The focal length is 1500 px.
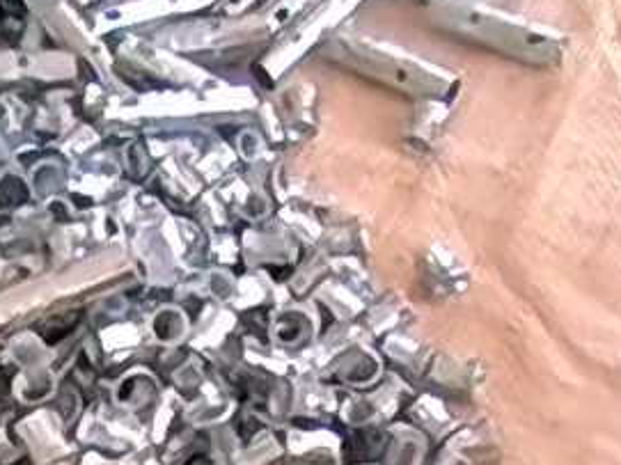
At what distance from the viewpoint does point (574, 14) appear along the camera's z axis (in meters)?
0.442

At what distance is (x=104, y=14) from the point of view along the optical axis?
16.87 inches

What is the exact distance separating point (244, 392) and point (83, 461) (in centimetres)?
4.7

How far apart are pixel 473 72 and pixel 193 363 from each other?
0.139 meters

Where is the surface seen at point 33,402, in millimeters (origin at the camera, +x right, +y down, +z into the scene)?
(-59, 36, 318)

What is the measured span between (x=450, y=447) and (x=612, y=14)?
15.3 centimetres

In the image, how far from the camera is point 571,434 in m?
0.365

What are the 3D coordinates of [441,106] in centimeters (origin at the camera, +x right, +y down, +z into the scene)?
(3.6, -3.5, 41.7)

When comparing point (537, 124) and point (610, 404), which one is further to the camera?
point (537, 124)

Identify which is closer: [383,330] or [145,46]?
[383,330]

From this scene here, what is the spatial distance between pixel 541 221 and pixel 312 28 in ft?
0.288

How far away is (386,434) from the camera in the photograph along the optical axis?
349mm

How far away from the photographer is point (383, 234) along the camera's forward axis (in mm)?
401

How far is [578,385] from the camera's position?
0.372 m

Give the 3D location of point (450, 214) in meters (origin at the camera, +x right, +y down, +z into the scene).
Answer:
(0.038, -0.005, 0.405)

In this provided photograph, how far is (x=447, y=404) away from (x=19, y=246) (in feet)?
0.361

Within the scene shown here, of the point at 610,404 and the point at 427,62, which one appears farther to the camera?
the point at 427,62

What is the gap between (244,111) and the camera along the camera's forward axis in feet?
1.331

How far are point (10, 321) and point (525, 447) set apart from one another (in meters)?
0.129

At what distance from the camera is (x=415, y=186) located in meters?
0.410

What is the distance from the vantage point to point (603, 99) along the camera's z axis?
42.5 centimetres
